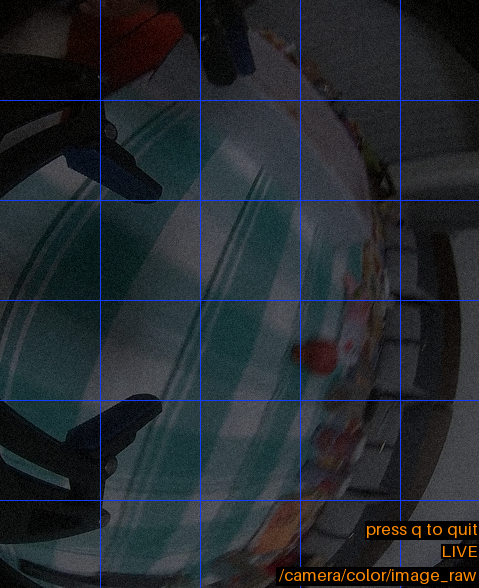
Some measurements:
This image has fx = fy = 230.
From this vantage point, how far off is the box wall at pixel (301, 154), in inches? about 10.7 inches
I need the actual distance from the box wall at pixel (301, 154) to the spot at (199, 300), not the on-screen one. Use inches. about 10.1 inches
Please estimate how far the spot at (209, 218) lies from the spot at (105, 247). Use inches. about 5.1 inches
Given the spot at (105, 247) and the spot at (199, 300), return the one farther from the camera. the spot at (199, 300)
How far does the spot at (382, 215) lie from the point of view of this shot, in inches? about 47.9 inches
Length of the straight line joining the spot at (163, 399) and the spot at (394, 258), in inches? about 59.9 inches
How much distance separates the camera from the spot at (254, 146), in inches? about 11.3 inches
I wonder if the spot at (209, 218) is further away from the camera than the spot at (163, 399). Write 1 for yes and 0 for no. 1
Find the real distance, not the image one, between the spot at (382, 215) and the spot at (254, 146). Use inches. about 56.5 inches
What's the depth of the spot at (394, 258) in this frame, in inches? about 45.2 inches
